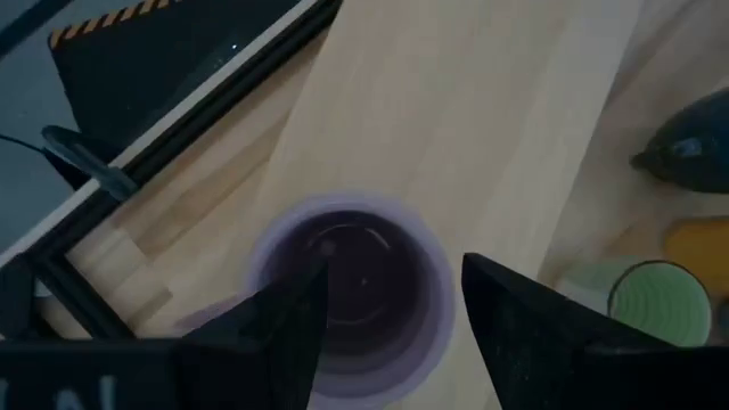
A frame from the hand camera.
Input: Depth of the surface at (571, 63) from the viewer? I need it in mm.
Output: 248
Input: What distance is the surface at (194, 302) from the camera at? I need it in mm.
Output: 359
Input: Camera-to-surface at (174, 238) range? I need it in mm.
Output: 362
